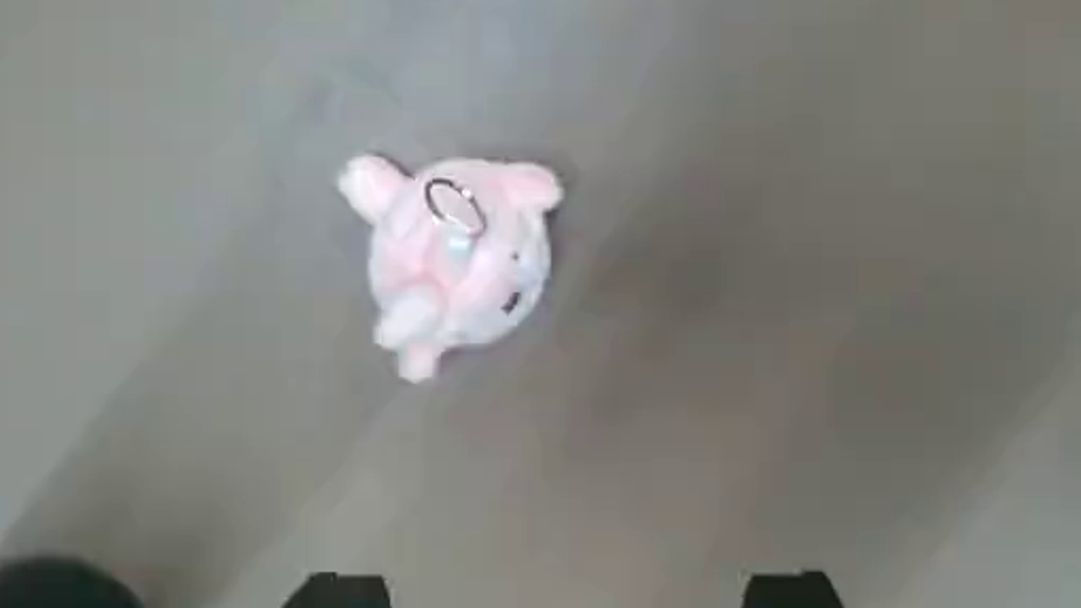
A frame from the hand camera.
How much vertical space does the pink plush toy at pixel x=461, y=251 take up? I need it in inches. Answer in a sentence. The pink plush toy at pixel x=461, y=251 stands 3.4in high.
